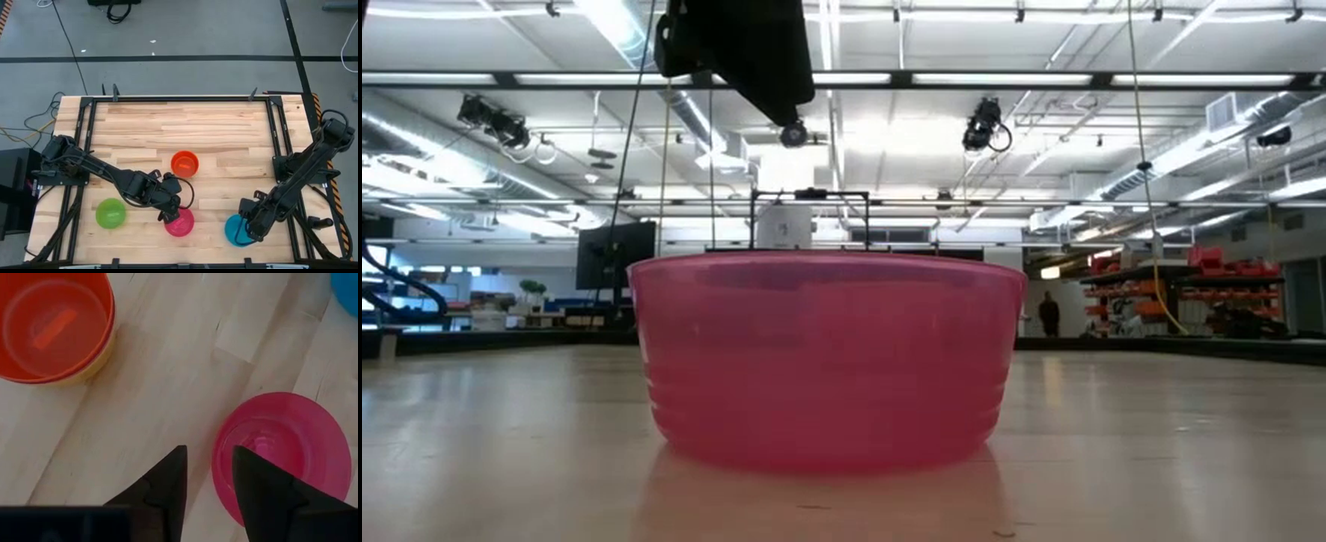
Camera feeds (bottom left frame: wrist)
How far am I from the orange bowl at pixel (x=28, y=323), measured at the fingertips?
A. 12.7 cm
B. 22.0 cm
B
